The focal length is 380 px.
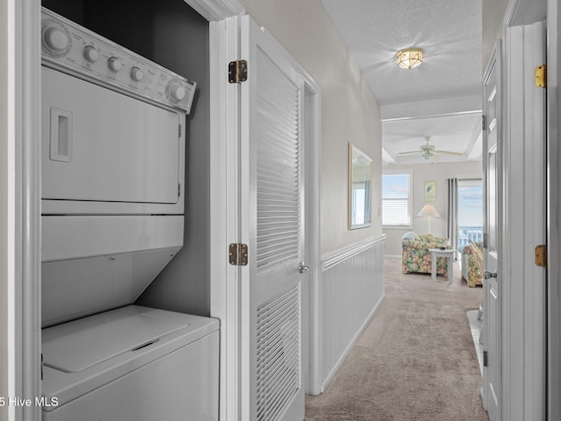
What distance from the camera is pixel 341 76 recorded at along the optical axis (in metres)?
3.12

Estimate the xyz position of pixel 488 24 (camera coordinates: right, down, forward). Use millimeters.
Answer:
(1193, -1068, 2192)

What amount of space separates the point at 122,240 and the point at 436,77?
3.63m

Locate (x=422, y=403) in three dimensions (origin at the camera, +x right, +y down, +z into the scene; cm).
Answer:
(86, 118, 233)

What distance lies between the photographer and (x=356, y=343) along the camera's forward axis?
3.42 metres

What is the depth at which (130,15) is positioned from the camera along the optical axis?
1751 millimetres

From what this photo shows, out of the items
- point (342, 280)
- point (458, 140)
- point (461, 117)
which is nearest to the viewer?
point (342, 280)

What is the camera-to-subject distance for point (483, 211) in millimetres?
2488

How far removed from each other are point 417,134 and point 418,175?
132 inches

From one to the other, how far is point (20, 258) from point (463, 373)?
9.65 feet

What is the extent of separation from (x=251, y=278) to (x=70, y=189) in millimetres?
714

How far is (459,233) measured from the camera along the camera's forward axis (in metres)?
9.38

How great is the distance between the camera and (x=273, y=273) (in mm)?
1739

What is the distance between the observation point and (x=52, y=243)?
1.10m

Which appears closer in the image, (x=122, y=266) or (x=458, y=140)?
(x=122, y=266)

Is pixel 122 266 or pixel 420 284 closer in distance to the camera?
pixel 122 266

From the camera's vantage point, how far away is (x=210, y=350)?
1459 millimetres

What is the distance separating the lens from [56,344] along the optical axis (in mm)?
1203

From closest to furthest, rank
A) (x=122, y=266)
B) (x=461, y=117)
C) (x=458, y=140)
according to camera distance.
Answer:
1. (x=122, y=266)
2. (x=461, y=117)
3. (x=458, y=140)

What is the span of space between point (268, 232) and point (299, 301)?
581 mm

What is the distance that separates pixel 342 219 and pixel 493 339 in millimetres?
1413

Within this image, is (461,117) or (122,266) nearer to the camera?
(122,266)

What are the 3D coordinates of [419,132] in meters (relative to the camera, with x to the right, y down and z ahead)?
(2.35, -1.31, 6.47)
